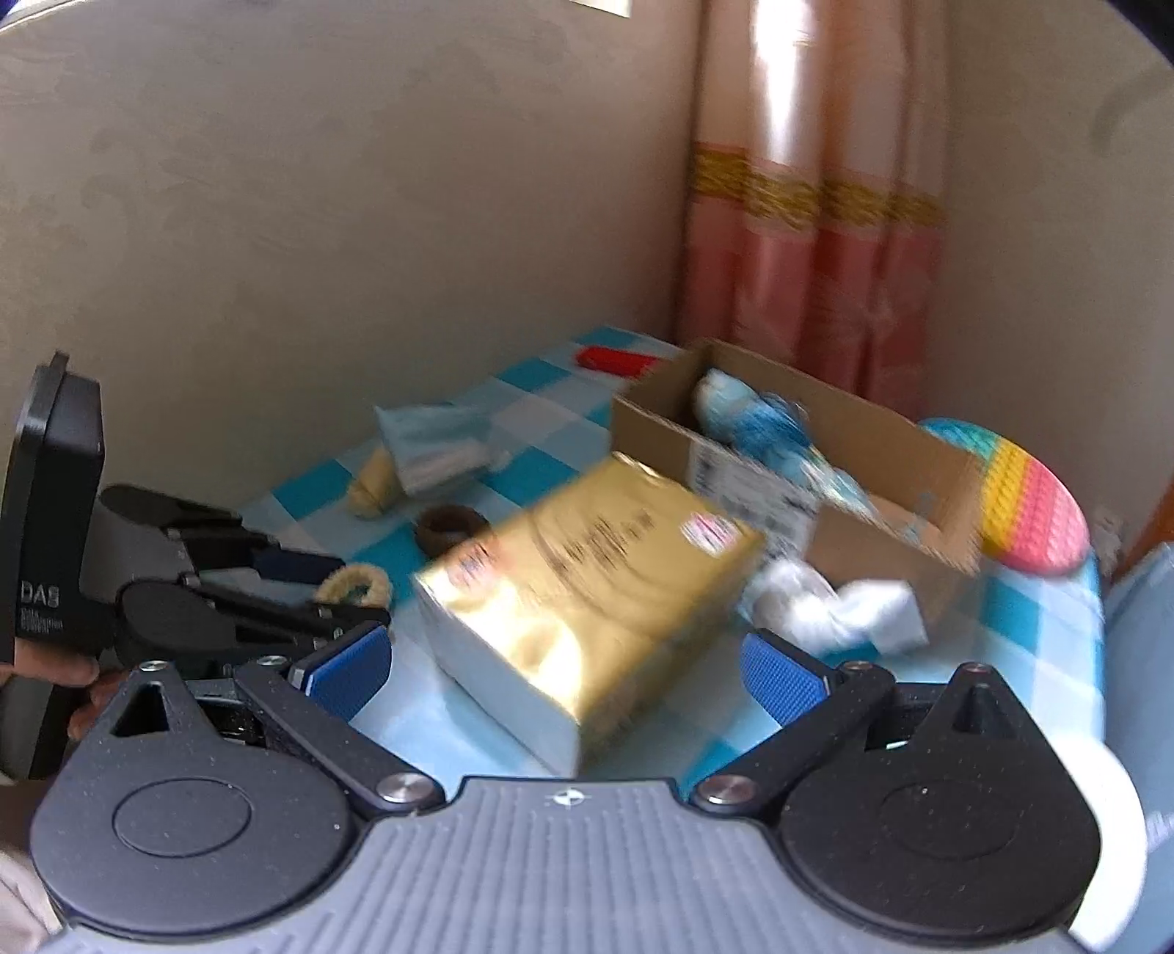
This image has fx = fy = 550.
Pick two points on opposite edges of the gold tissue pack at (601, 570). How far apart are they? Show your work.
Physical span ≈ 14.2 cm
Edges: (474, 699), (683, 487)
Span in pixels = √((683 - 474)² + (699 - 487)²) = 298 px
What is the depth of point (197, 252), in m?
0.238
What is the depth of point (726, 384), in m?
0.374
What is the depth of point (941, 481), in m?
0.318
